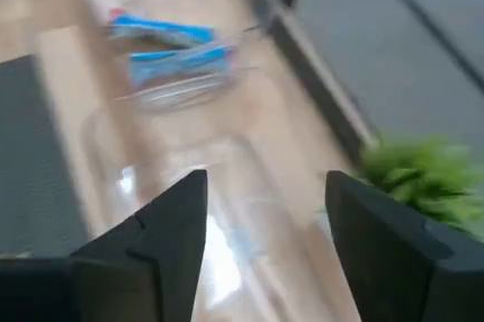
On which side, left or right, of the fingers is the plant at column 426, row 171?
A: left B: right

B

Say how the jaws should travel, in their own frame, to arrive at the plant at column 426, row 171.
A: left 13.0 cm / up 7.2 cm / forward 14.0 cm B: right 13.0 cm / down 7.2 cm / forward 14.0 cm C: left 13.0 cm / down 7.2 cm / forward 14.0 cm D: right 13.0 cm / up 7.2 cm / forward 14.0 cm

B

